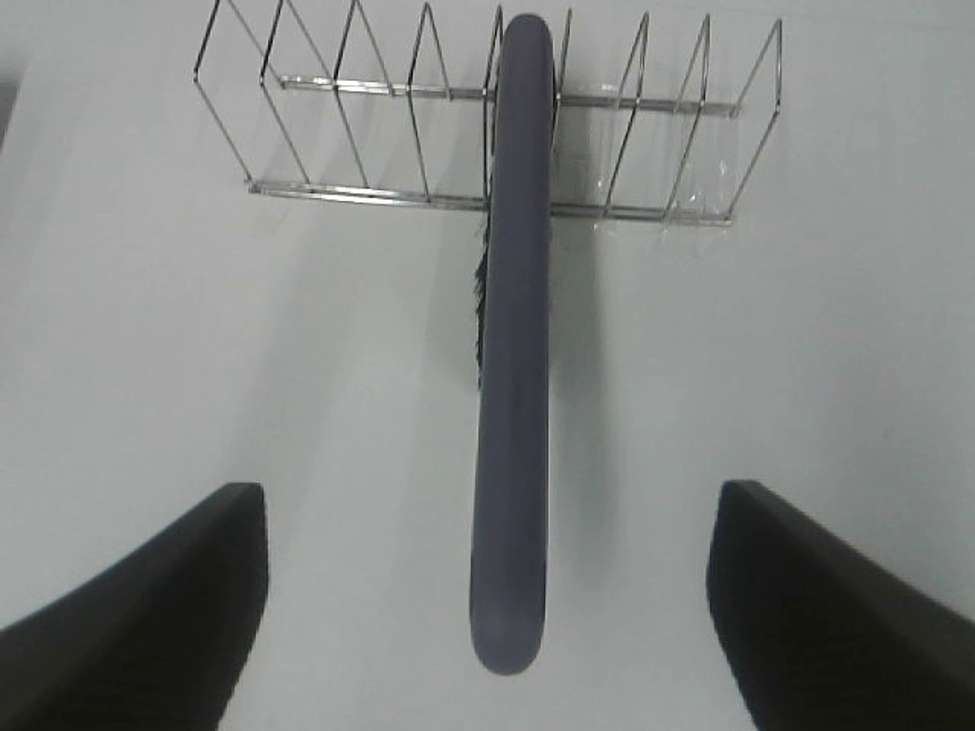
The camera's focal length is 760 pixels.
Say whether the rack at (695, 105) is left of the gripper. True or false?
false
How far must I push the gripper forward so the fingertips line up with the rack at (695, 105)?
0.406 meters along the approach axis.
